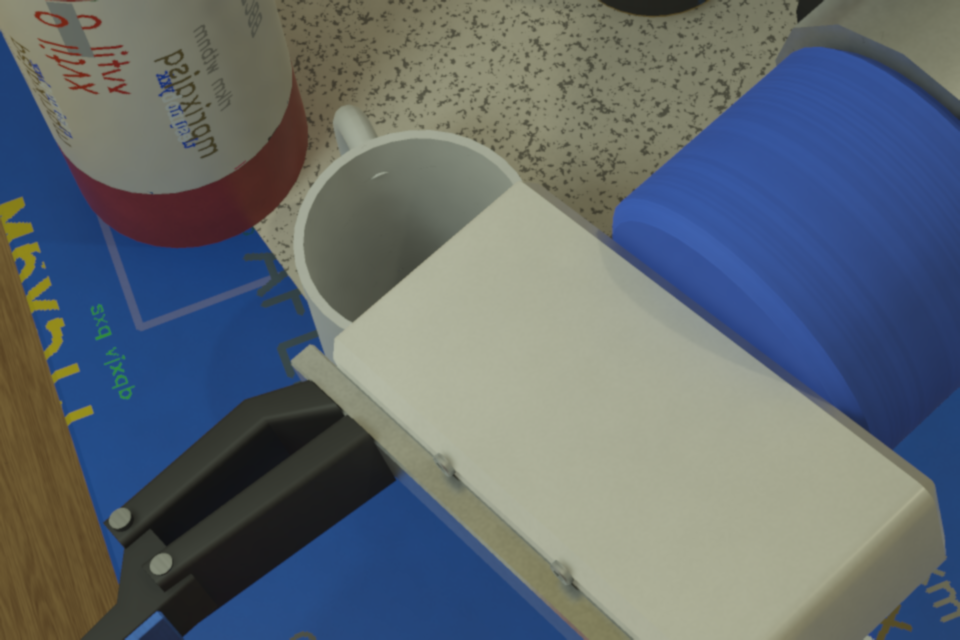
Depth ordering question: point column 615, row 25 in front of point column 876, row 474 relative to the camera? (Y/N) N
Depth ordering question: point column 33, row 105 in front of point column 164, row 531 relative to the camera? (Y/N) N
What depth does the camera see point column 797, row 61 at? ~39.1 centimeters
